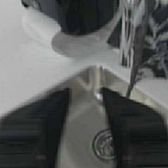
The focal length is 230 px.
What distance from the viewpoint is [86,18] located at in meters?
0.509

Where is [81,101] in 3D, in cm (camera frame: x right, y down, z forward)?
(-0.9, 4.8, 64.1)

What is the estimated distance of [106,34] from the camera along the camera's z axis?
0.614 metres

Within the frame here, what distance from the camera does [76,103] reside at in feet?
2.093

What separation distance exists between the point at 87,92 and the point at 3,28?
1.347 feet

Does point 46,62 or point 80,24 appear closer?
point 80,24

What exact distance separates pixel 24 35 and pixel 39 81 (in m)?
0.245

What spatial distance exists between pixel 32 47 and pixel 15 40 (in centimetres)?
8.7

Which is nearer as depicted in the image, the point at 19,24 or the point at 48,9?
the point at 48,9

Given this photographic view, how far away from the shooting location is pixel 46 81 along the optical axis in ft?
1.918

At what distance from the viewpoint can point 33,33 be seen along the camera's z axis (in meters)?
0.650

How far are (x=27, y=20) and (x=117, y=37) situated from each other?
359mm

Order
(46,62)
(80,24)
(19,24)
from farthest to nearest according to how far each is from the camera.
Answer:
(19,24) → (46,62) → (80,24)

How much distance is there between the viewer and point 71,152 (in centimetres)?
59.2

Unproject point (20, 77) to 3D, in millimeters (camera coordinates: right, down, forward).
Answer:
(-168, -16, 605)

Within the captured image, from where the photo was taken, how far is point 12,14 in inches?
34.50

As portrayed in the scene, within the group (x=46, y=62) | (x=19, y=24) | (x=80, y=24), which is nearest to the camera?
(x=80, y=24)

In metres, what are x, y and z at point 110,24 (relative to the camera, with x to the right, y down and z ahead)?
(0.070, -0.156, 0.582)

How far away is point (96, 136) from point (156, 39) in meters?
0.364

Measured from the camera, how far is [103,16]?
0.550 m

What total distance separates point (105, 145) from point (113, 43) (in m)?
0.307

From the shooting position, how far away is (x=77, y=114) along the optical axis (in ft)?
2.128
